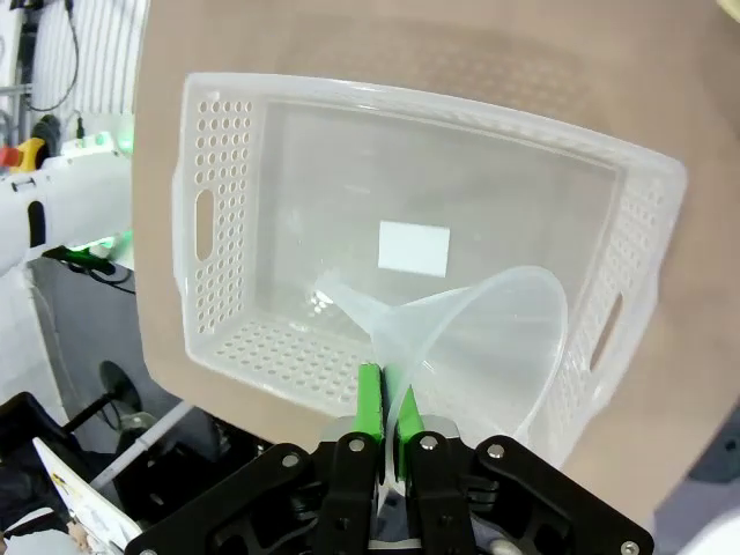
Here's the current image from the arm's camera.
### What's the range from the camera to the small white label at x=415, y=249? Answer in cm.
29.8 cm

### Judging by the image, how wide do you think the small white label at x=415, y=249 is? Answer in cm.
3.6 cm

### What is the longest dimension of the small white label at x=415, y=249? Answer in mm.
50 mm

